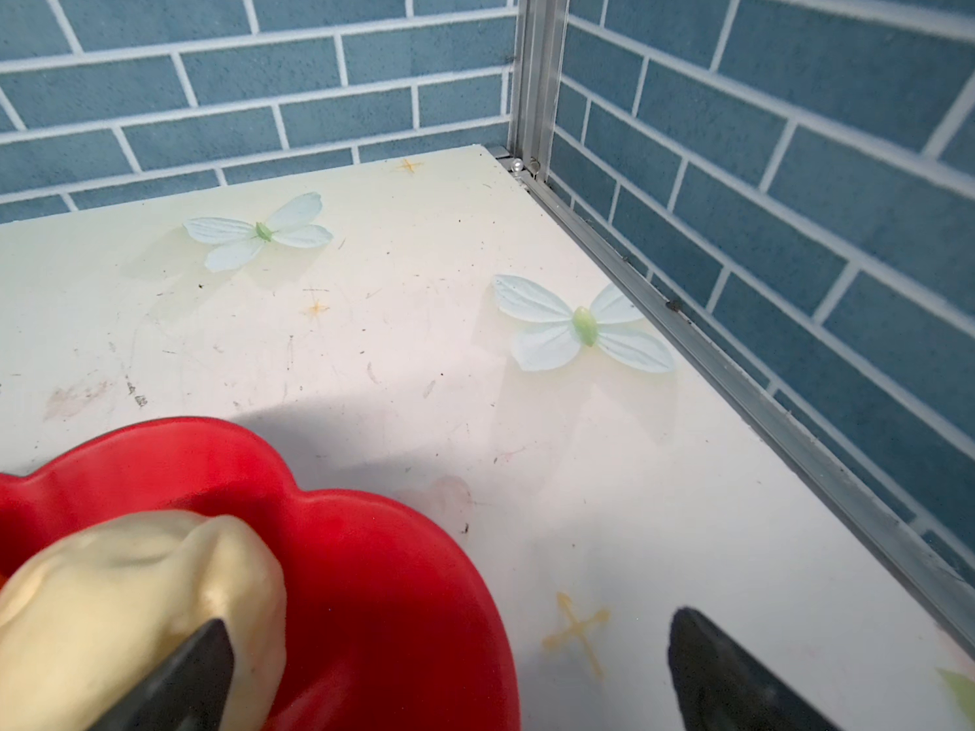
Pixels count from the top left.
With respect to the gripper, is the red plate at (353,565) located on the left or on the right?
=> Left.
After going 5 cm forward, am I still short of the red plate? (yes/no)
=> No.
